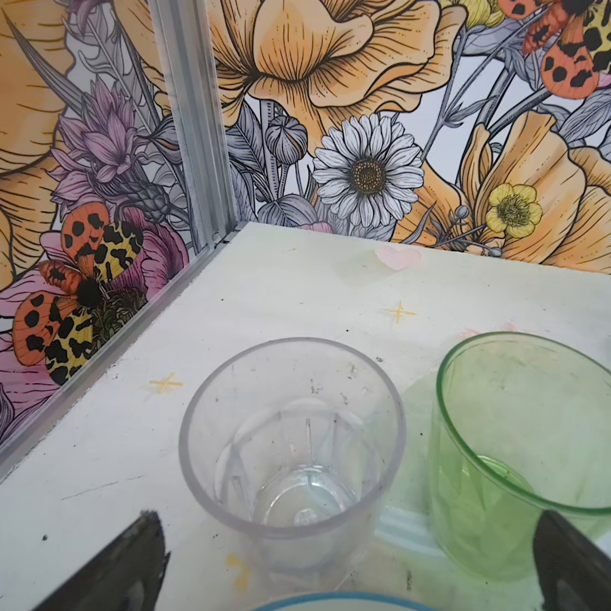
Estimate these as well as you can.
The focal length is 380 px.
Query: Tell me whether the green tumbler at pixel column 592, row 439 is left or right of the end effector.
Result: Right.
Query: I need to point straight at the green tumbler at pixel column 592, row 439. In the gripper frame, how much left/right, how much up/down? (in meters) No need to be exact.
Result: Right 0.11 m / down 0.03 m.
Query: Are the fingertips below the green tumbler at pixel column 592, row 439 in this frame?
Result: Yes.
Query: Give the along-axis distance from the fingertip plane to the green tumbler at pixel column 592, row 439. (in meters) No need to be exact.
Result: Around 0.06 m.
